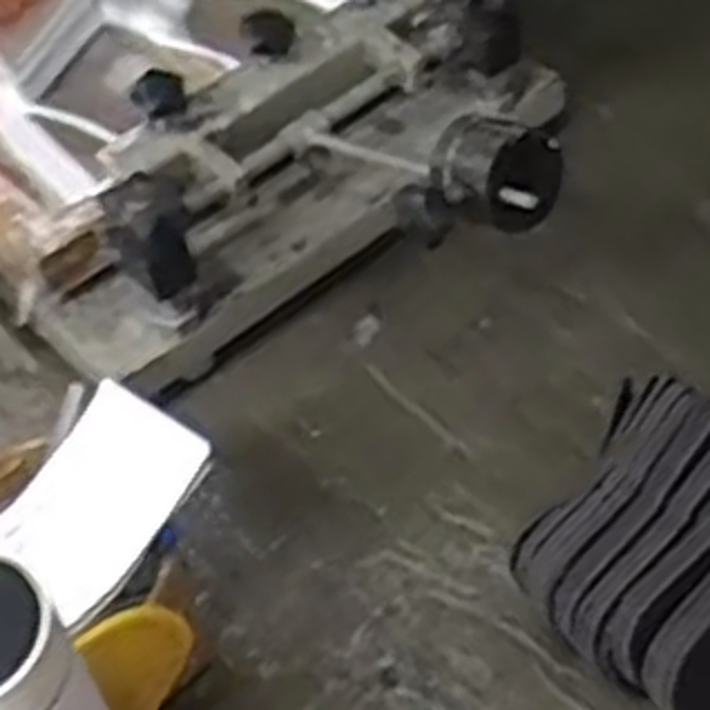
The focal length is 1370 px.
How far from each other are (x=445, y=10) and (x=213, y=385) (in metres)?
0.269

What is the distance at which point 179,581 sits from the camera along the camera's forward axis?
2.128ft

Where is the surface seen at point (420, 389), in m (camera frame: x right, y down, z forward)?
(0.039, 0.021, 0.809)

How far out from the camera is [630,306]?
830 millimetres

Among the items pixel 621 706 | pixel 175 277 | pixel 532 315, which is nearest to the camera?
pixel 621 706

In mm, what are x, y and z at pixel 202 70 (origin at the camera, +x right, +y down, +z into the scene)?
(-103, -191, 934)

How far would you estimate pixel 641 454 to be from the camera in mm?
665

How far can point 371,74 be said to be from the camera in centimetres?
85.0

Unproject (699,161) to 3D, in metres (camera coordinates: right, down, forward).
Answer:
(0.234, -0.131, 0.929)

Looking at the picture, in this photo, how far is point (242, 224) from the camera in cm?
86.2

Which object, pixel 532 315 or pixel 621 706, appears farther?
pixel 532 315

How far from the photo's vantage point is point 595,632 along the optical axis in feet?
2.085

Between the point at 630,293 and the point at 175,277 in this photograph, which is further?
the point at 630,293

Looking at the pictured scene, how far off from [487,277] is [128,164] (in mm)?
232

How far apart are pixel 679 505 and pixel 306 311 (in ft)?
0.963

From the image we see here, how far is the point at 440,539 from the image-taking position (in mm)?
737

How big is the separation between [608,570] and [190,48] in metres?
0.487

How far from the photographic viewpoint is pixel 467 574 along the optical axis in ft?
2.367

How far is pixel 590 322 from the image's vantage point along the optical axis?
820 mm

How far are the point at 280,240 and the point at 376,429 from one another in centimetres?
14.2

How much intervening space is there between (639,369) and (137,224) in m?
0.296

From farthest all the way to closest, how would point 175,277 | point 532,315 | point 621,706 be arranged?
point 532,315, point 175,277, point 621,706

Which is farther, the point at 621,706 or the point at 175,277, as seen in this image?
the point at 175,277
